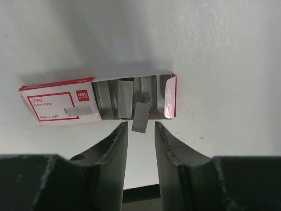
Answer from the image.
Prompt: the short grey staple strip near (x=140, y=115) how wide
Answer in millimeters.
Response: 12 mm, roughly.

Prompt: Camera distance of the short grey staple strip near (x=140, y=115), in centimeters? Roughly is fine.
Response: That's 15 cm.

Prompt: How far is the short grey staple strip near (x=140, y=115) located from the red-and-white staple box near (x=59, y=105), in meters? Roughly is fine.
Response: Close to 0.07 m.

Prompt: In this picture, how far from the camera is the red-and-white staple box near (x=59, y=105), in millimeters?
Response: About 153 mm from the camera.

